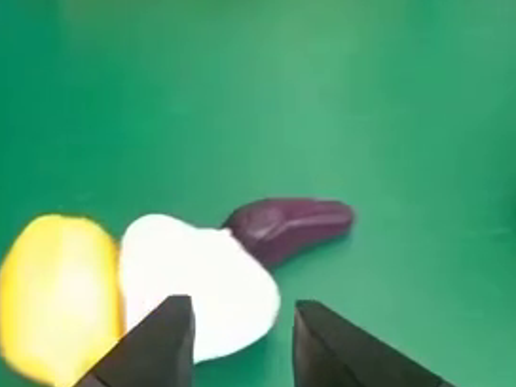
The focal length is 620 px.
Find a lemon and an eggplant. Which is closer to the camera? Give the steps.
Lemon: pixel (55, 298), depth ≈ 21.3 cm
Eggplant: pixel (293, 222), depth ≈ 25.0 cm
Depths: 21.3 < 25.0
Answer: lemon
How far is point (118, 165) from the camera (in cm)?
30.2
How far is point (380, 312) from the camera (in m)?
0.241
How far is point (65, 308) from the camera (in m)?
0.212
